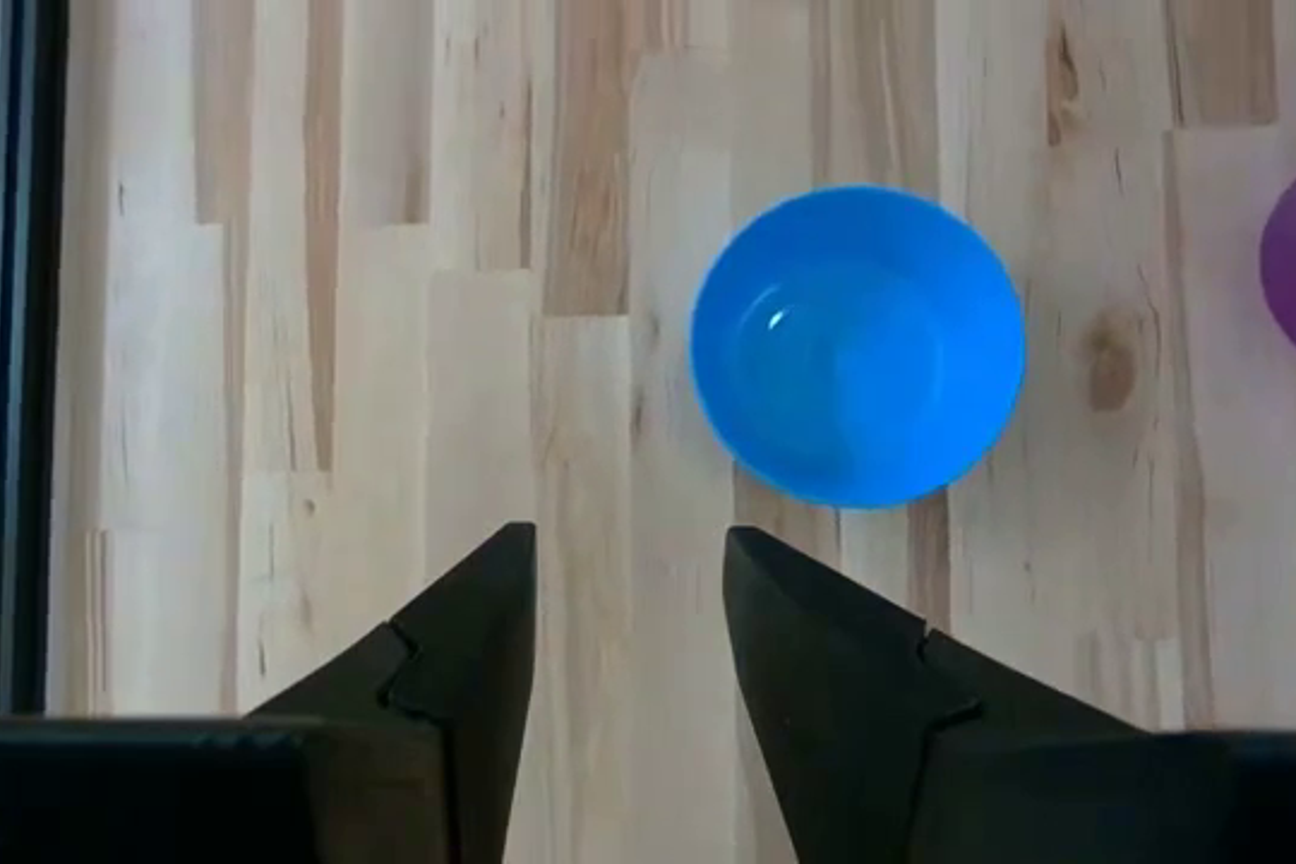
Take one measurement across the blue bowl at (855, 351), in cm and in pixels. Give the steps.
True size ≈ 11.8 cm
Edges: (692, 348), (1023, 348)
Apparent size = 1023 − 692 = 331 px
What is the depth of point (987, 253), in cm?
27.8
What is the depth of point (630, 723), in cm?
33.1
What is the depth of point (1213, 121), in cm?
31.6
